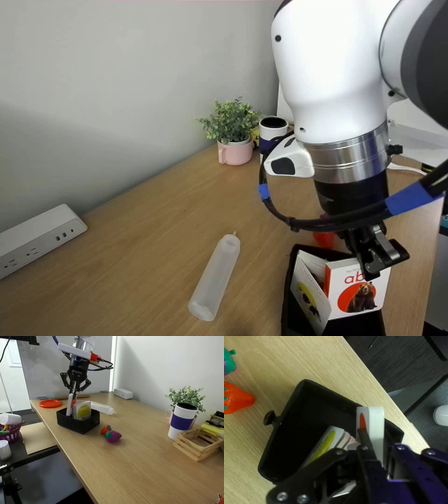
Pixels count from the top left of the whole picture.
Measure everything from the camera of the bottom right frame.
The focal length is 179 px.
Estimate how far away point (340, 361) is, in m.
0.309
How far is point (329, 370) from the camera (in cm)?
30.7
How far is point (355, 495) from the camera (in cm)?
8.6
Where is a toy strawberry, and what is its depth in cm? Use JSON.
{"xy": [235, 398], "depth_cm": 24.6}
